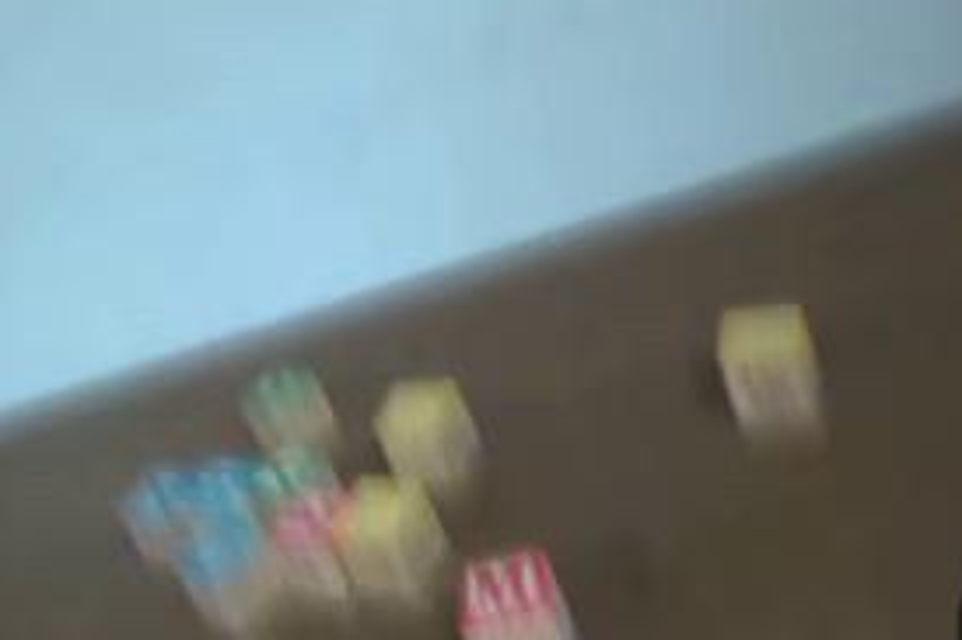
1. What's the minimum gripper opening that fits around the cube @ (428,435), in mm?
Something like 38 millimetres.
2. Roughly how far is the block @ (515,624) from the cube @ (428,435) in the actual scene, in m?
Roughly 0.126 metres in a straight line.
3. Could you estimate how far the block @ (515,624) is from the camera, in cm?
The block @ (515,624) sits about 36.4 centimetres away.
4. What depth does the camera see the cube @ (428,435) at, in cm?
It's 48.3 centimetres away.
